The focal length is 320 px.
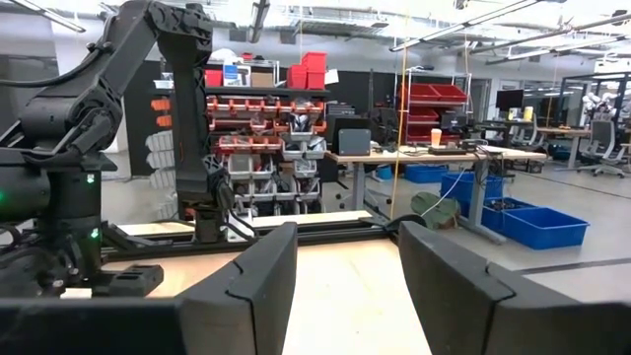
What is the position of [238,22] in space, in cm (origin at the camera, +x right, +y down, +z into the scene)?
(-111.6, -221.3, 447.2)

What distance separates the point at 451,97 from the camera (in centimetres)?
458.6

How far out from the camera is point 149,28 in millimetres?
417

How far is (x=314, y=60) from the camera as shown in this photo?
2130 mm

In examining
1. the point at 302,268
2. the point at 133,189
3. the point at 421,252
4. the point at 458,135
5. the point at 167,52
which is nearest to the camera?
the point at 421,252

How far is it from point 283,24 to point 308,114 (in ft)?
10.20

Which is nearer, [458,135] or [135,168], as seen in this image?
[458,135]

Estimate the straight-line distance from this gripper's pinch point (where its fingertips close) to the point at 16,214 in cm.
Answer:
31.4

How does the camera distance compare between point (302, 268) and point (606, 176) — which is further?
point (606, 176)

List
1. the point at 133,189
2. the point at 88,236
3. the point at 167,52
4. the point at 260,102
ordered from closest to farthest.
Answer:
the point at 88,236 < the point at 167,52 < the point at 260,102 < the point at 133,189

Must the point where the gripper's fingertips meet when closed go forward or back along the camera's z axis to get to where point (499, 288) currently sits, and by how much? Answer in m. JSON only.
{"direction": "back", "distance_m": 0.048}

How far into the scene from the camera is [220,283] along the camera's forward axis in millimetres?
63

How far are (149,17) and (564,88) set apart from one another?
627.9 centimetres

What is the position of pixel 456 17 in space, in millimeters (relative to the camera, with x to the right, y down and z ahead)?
(2019, -2324, 4539)

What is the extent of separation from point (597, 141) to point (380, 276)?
5.88 meters

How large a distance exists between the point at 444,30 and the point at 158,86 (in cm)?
422.4

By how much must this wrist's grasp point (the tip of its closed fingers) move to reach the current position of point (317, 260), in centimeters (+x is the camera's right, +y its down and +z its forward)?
(-0.9, 13.0, 46.5)

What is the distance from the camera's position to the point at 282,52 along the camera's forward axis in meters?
4.91

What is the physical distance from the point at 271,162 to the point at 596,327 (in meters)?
2.17

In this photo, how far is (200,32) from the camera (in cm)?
48.5

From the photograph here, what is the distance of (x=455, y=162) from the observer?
93.28 inches

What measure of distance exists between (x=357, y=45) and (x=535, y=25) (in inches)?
102.52

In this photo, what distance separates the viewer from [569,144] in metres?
4.95

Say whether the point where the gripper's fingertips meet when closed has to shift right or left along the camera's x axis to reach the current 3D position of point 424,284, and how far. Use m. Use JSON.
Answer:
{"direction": "right", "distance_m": 0.018}

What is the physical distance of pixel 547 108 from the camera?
4994 mm

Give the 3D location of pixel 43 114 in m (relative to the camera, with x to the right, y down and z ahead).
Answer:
(-0.275, -0.064, 0.316)

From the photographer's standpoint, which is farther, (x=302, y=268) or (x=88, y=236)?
(x=302, y=268)
